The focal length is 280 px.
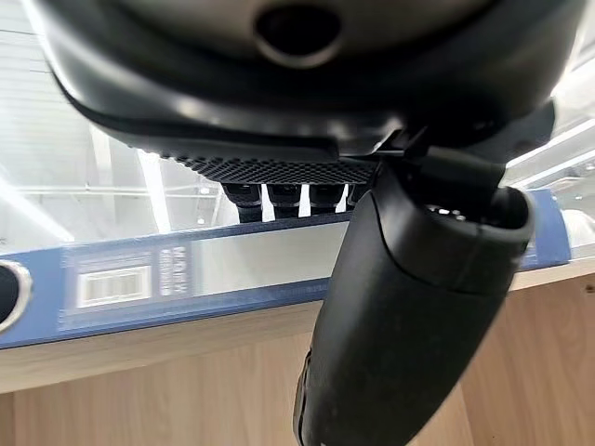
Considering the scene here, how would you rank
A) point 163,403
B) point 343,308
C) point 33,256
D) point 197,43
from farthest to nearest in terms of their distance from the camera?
point 163,403, point 33,256, point 343,308, point 197,43

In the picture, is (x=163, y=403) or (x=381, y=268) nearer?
(x=381, y=268)

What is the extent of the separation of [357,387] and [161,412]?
431mm

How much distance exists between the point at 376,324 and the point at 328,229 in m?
0.058

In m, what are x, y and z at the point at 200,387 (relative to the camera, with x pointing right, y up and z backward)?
(-0.158, -0.218, -0.402)

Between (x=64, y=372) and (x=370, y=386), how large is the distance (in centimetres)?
12.3

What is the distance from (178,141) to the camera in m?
0.062

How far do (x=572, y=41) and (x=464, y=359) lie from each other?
0.063 metres

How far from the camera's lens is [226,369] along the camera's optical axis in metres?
0.419

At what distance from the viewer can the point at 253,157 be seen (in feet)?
0.226

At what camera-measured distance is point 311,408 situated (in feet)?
0.257

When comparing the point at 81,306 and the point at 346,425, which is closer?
the point at 346,425

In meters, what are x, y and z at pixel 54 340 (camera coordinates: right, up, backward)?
(-0.093, -0.038, -0.102)

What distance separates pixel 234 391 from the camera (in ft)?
1.365

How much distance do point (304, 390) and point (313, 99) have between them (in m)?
0.078

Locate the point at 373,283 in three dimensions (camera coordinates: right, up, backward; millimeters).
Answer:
(13, -10, -60)

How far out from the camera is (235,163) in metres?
0.077

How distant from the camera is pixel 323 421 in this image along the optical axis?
0.076 meters

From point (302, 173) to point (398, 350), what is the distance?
5.5 centimetres

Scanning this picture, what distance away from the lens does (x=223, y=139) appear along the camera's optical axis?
6.1cm

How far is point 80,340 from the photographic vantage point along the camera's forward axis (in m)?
0.103

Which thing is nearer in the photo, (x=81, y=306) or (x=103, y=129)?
(x=103, y=129)

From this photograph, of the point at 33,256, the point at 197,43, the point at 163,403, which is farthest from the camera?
the point at 163,403
